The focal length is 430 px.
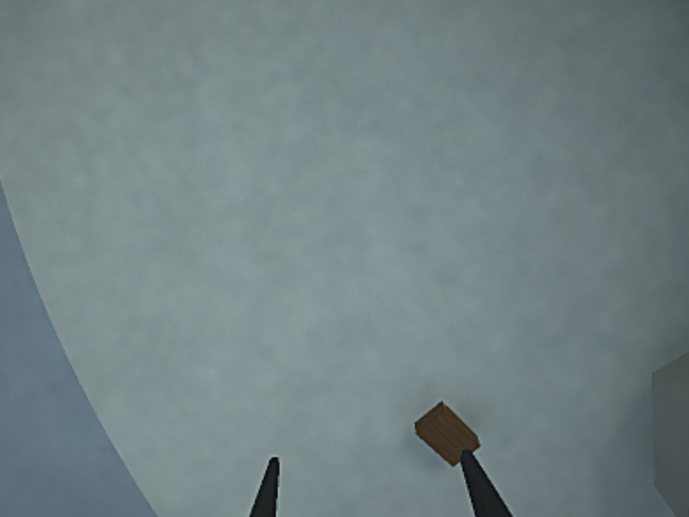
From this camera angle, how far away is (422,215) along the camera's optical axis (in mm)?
173

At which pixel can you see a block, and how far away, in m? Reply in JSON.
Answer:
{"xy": [445, 433], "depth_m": 0.182}

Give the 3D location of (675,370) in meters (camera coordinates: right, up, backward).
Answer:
(0.173, -0.051, -0.172)

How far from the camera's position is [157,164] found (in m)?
0.17

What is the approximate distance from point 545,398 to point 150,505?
23.8 cm

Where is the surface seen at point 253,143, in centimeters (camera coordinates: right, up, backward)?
(-3.6, 4.8, -17.0)

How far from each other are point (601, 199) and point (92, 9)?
0.25 metres

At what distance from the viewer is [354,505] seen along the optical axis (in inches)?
8.04

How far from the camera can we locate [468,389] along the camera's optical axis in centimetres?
18.7

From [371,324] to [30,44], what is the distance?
0.731ft

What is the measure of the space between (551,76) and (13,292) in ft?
0.95

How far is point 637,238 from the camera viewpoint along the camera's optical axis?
0.555ft

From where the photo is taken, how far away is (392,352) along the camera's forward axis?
18.5 centimetres

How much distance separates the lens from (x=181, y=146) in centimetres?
17.1

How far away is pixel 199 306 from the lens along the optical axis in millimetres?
185
